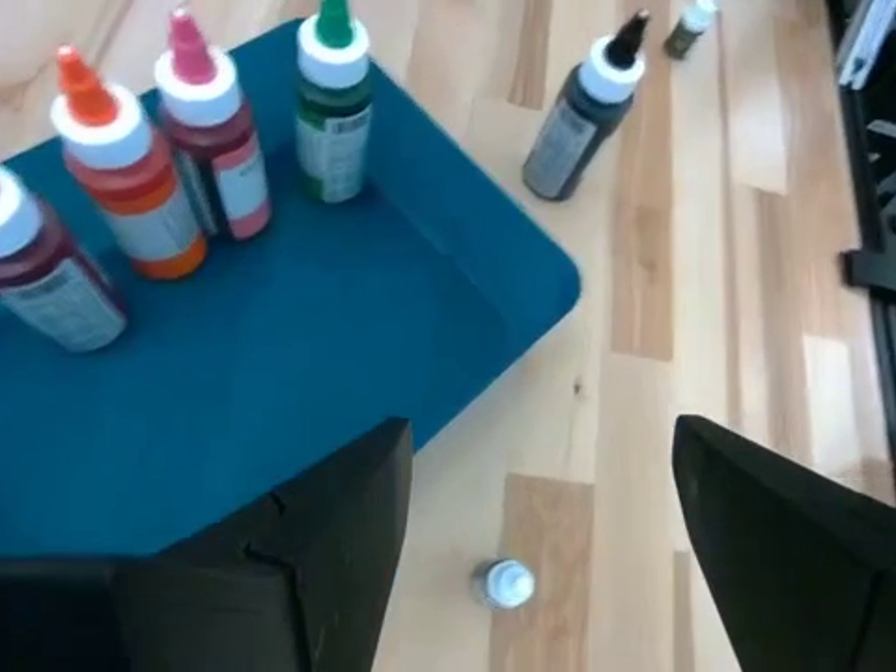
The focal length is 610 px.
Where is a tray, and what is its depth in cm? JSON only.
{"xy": [346, 323], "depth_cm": 30.4}
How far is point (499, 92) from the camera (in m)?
0.382
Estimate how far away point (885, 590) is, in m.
0.056
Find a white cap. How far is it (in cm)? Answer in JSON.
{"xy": [333, 68], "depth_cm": 24.1}
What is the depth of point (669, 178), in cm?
39.1
